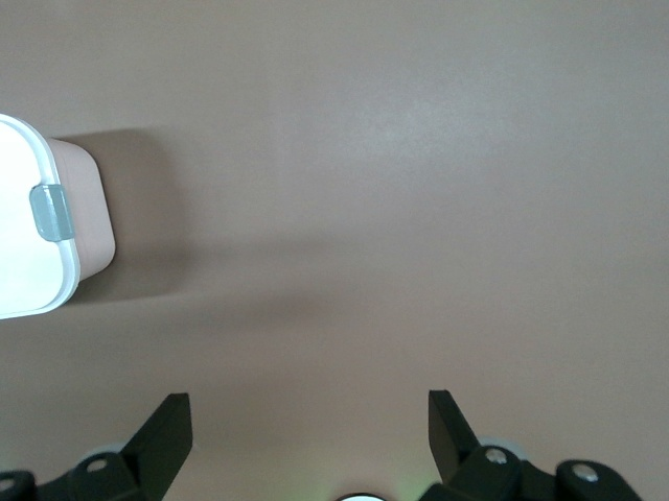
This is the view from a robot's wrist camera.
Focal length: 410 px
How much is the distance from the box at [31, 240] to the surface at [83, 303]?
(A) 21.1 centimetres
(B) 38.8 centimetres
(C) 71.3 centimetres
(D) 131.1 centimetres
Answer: (A)
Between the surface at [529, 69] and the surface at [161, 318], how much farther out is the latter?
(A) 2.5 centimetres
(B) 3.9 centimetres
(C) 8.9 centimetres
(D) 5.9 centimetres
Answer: (C)
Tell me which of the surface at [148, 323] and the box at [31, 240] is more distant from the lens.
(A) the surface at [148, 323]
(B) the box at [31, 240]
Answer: (A)
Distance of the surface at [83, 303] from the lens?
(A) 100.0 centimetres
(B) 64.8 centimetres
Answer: (B)
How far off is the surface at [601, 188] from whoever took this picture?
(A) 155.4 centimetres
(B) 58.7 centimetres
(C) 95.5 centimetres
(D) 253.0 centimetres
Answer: (B)
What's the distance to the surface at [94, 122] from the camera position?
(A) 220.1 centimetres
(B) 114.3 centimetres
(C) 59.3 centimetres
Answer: (C)
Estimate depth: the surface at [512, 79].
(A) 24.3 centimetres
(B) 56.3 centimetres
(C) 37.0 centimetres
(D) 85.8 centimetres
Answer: (B)
